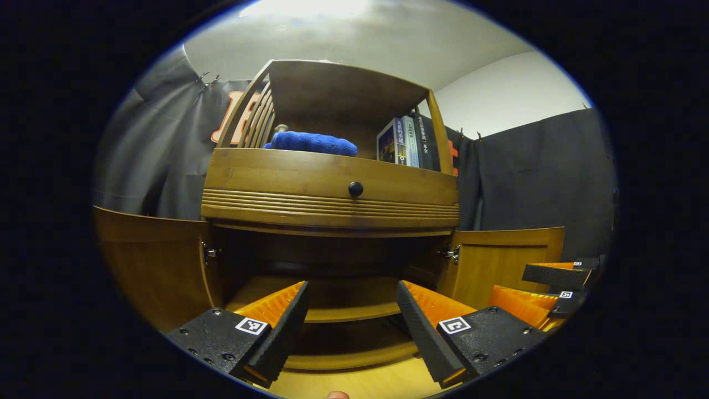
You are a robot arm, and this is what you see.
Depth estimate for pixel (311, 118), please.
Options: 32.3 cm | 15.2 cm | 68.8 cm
68.8 cm
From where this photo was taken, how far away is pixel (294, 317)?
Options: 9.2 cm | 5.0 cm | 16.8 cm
9.2 cm
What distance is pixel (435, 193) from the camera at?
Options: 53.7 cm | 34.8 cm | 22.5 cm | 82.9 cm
34.8 cm
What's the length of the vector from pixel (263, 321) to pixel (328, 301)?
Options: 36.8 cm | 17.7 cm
36.8 cm
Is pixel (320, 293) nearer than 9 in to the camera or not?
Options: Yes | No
No
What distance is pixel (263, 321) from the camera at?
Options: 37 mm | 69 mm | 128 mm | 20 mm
69 mm
